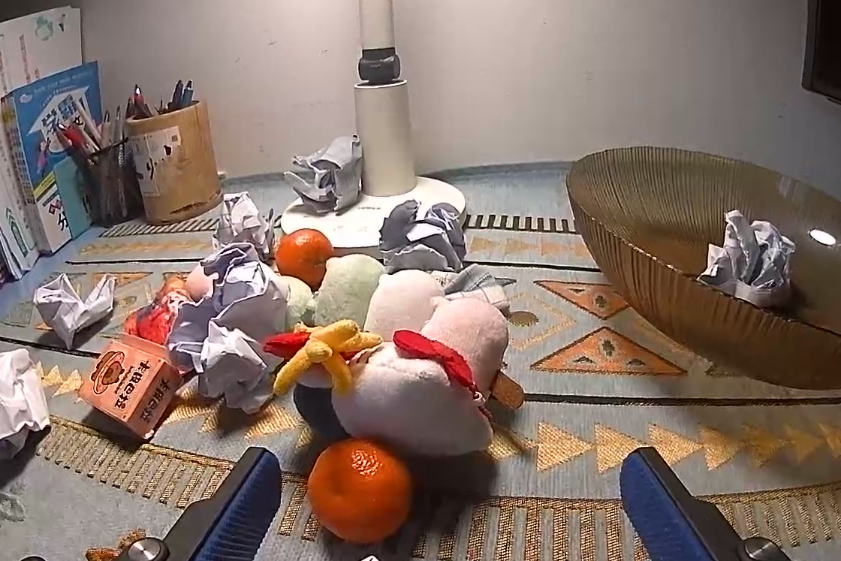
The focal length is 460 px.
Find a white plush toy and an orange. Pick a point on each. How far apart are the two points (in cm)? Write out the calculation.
White plush toy: pixel (413, 395), depth ≈ 15.2 cm
Orange: pixel (360, 493), depth ≈ 14.5 cm
Difference in the image plane ≈ 3.7 cm
Depth difference = 15.2 - 14.5 = 0.7 cm
Straight-line distance = √(difference in the image plane² + depth difference²) = √(3.7² + 0.7²) = 3.8 cm
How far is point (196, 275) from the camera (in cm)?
28.2
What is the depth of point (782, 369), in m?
0.17
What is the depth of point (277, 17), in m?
0.38
